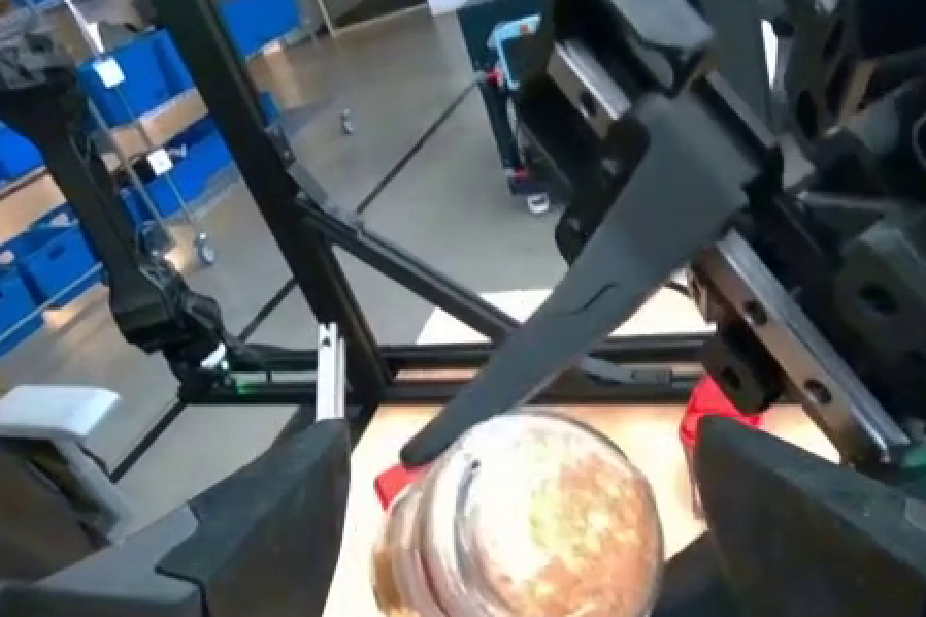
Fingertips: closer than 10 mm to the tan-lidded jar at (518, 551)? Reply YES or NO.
NO
